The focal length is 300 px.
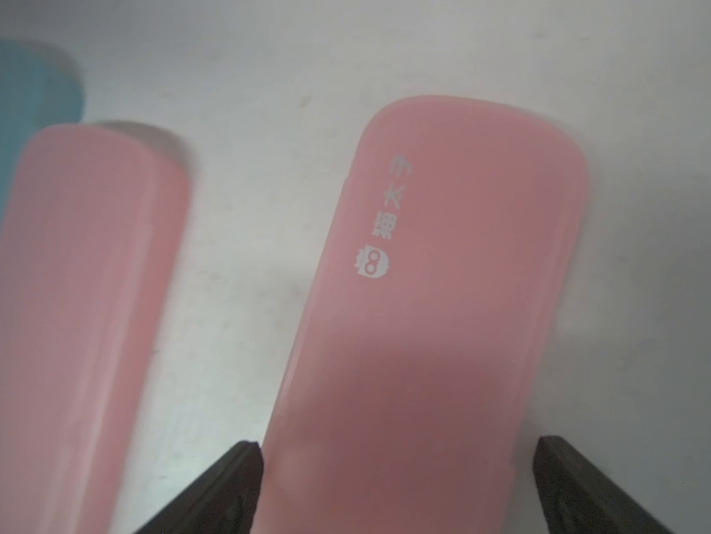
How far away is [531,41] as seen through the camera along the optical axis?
0.11 meters

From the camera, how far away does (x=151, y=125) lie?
142 millimetres

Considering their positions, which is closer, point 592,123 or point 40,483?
point 592,123

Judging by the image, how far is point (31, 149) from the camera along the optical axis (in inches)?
6.04

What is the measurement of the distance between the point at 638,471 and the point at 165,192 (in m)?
0.20

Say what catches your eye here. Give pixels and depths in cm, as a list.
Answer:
- case (439, 278): 9.9 cm

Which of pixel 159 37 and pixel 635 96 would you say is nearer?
pixel 635 96

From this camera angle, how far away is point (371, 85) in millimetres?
121

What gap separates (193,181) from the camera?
134mm

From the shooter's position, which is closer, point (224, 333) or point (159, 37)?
point (224, 333)

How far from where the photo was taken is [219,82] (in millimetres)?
137

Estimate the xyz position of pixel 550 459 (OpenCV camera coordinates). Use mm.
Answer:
(53, 49, 76)

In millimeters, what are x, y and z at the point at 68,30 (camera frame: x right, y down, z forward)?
(-139, -107, 160)

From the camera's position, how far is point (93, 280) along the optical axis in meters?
0.14

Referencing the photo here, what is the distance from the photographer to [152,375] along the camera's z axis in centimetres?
12.8

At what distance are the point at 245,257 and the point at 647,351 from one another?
14.5cm

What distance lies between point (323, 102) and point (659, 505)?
0.569 feet

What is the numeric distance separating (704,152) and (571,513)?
0.11m
